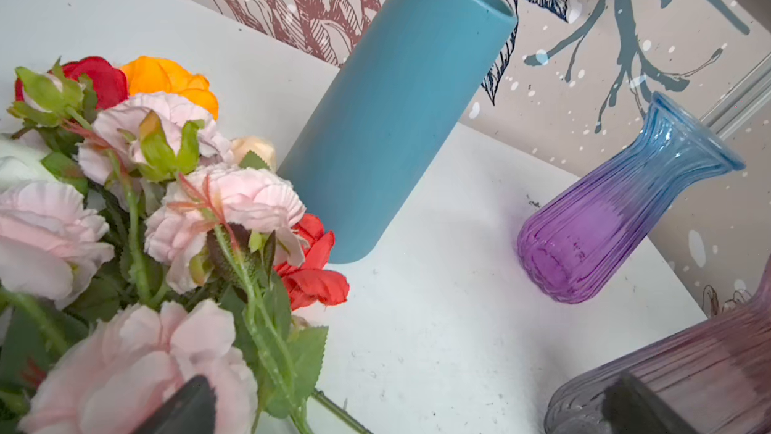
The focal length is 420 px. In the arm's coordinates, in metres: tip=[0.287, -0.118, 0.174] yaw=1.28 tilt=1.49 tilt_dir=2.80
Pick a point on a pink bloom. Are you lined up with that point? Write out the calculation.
Pink bloom: at (126, 384)
Where the gripper would land if lowered straight down: below the picture
Gap right in the picture: about -0.056 m
Gap up in the picture: about 0.024 m
Picture right, in the arm's axes = (cos(yaw), sin(yaw)) = (cos(1.28), sin(1.28)) = (0.287, 0.958)
Picture up, in the arm's axes = (-sin(yaw), cos(yaw)) = (-0.958, 0.287)
Move = gap right * picture right + gap up * picture up = -0.056 * (0.287, 0.958) + 0.024 * (-0.958, 0.287) = (-0.039, -0.047) m
Goal = tip + move = (0.287, -0.118) + (-0.039, -0.047) = (0.248, -0.165) m
Length of the move = sqrt((-0.039)^2 + (-0.047)^2) = 0.061 m
Lined up (within 0.02 m)? 0.061 >= 0.02, so no
